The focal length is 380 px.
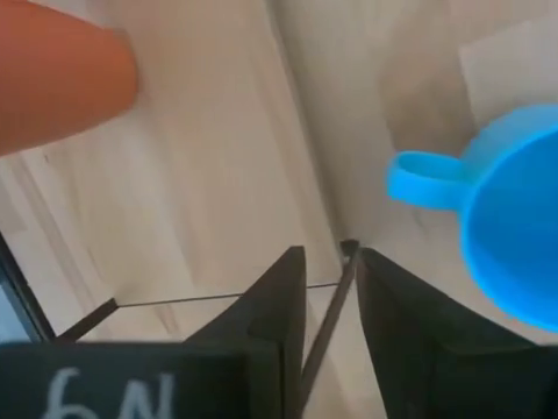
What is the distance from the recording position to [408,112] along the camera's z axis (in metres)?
0.219

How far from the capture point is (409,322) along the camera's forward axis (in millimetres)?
65

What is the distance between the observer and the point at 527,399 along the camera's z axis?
1.44 inches

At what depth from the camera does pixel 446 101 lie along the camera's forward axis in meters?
0.210

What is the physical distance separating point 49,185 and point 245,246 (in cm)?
22.7

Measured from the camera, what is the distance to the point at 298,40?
22.9cm

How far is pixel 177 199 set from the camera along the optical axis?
0.824ft

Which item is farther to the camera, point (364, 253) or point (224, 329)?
point (364, 253)

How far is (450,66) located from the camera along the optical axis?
0.204 meters

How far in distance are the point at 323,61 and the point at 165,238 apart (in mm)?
158

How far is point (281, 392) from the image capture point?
0.227 ft

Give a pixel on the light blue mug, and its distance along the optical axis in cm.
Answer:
[551,221], 20.4 cm

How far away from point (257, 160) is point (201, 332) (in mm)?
162

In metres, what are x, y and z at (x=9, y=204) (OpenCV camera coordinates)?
(-0.273, -0.005, 0.386)

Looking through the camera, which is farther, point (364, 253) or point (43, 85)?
point (43, 85)

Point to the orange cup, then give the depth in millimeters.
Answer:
[16,70], 154 millimeters

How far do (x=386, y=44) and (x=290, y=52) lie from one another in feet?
0.192

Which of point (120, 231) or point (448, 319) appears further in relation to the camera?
point (120, 231)

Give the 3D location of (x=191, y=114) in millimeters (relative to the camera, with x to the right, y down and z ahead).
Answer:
(-52, -57, 226)
